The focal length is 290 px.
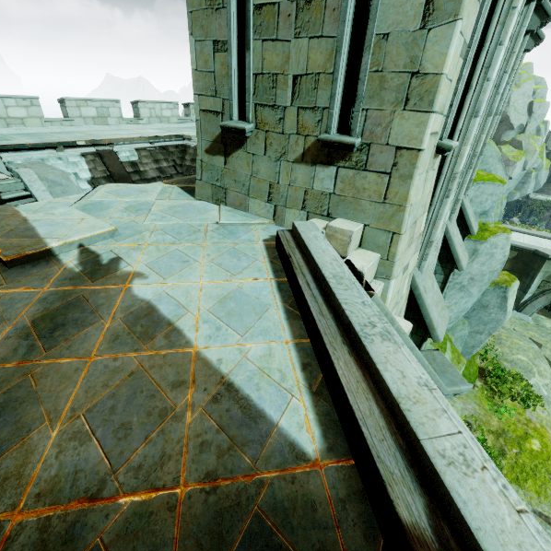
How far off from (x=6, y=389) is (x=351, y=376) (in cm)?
215

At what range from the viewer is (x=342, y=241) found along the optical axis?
11.8 feet

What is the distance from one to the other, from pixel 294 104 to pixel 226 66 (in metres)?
1.21

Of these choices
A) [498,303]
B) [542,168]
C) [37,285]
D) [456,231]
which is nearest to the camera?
[37,285]

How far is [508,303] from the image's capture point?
12.1m

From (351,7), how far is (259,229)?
2635 mm

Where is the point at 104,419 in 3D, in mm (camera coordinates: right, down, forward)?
(-993, 841, 1739)

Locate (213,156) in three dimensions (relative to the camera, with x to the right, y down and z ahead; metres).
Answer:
(-1.00, -1.94, 4.81)

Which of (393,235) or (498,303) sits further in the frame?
(498,303)

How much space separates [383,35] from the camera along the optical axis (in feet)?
9.47

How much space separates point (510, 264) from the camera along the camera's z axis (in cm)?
2005

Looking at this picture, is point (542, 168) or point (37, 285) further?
point (542, 168)

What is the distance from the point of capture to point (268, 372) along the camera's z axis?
6.85 feet

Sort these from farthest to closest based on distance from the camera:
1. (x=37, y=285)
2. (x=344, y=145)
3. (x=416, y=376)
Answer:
(x=344, y=145), (x=37, y=285), (x=416, y=376)

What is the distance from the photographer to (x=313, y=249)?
9.93ft

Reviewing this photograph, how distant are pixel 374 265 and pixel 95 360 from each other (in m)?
3.04

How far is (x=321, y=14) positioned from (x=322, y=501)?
4.25 meters

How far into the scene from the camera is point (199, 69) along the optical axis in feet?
14.2

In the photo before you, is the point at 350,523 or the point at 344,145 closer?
the point at 350,523

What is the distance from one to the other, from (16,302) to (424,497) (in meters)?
3.28

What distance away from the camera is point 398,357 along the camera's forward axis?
1788 mm

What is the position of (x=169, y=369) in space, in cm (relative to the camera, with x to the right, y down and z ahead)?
(-74, 66, 207)

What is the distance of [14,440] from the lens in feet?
5.30
